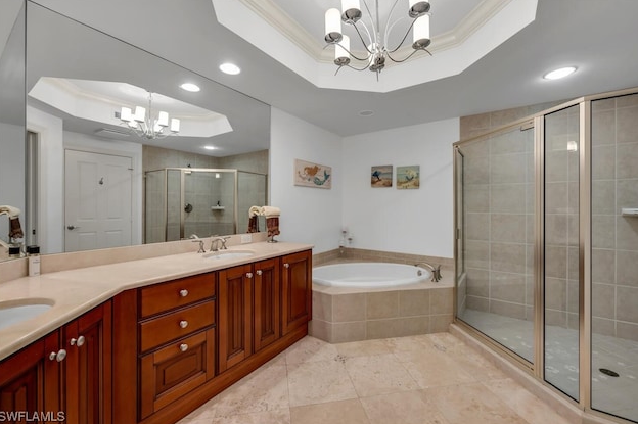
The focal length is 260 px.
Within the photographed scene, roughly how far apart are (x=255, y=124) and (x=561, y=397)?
3142 mm

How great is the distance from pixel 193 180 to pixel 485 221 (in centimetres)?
305

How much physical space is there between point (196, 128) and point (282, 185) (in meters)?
1.05

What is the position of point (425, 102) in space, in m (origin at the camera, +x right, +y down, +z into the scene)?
(1.12, -1.14, 2.69)

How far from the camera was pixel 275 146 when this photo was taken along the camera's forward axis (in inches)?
112

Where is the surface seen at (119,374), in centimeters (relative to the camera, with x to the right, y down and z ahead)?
(-90, 73, 119)

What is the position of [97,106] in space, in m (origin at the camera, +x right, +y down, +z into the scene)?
(-1.41, -0.67, 1.67)

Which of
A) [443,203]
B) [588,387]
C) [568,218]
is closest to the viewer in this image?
[588,387]

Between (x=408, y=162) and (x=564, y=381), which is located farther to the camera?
(x=408, y=162)

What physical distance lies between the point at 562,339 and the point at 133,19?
363 centimetres

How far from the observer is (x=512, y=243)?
273cm

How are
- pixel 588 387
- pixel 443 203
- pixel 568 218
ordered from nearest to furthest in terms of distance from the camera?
pixel 588 387 → pixel 568 218 → pixel 443 203

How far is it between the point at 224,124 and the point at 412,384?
258 centimetres

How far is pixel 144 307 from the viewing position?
1301 millimetres

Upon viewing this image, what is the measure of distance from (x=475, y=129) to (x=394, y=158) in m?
1.00

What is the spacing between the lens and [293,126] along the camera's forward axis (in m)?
3.09

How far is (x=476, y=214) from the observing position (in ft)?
9.68

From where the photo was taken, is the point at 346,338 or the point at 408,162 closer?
the point at 346,338

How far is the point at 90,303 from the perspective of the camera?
3.35ft

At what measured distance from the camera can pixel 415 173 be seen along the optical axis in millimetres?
3391

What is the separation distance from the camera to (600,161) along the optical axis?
2.27m

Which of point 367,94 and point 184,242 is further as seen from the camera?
point 367,94

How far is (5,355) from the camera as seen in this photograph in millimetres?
695
